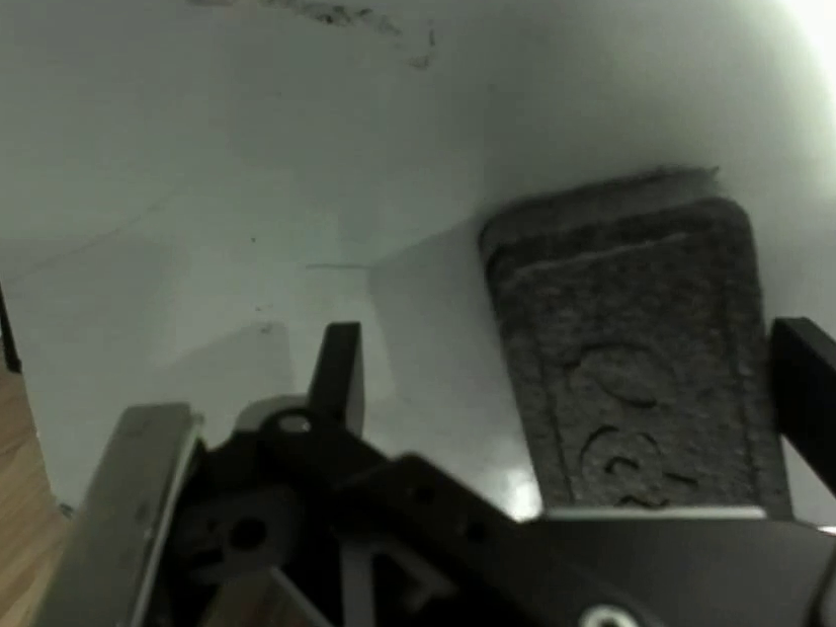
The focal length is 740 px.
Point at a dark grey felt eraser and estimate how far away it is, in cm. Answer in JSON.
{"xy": [621, 277], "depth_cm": 14.2}
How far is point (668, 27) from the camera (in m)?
0.153
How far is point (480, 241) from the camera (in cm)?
16.5
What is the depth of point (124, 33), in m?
0.169
